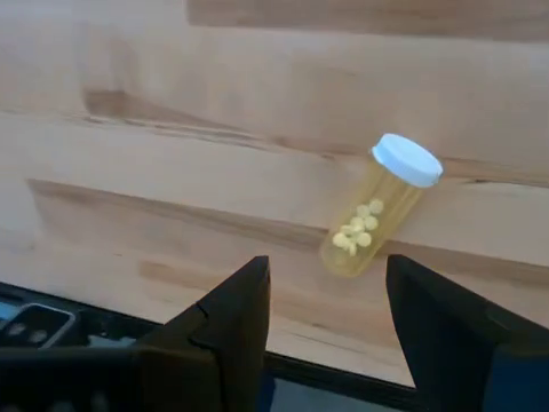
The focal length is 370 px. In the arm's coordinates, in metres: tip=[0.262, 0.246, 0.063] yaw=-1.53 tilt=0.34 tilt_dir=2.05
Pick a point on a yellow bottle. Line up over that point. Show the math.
Yellow bottle: pixel (375, 212)
Where the gripper would land: (369, 177)
Error right in the image ≈ 0.005 m
Error up in the image ≈ -0.016 m
Image right, in the arm's axes = (cos(yaw), sin(yaw)) = (cos(-1.53), sin(-1.53)) = (0.041, -0.999)
Image up, in the arm's axes = (-sin(yaw), cos(yaw)) = (0.999, 0.041)
Move = error right · image right + error up · image up = 0.005 · (0.041, -0.999) + (-0.016) · (0.999, 0.041) = (-0.016, -0.006) m
Target = tip + move = (0.262, 0.246) + (-0.016, -0.006) = (0.246, 0.240) m
Distance to move = √((-0.016)² + (-0.006)²) = 0.017 m
Already lined up (within 0.02 m)? 0.017 < 0.02, so yes
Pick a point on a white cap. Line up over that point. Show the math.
White cap: pixel (408, 159)
Where the gripper would land: (369, 177)
Error right in the image ≈ 0.016 m
Error up in the image ≈ 0.016 m
Image right, in the arm's axes = (cos(yaw), sin(yaw)) = (cos(-1.53), sin(-1.53)) = (0.041, -0.999)
Image up, in the arm's axes = (-sin(yaw), cos(yaw)) = (0.999, 0.041)
Move = error right · image right + error up · image up = 0.016 · (0.041, -0.999) + 0.016 · (0.999, 0.041) = (0.017, -0.015) m
Target = tip + move = (0.262, 0.246) + (0.017, -0.015) = (0.279, 0.231) m
Distance to move = √(0.017² + (-0.015)²) = 0.023 m
Already lined up (within 0.02 m)? 0.023 ≥ 0.02, so no
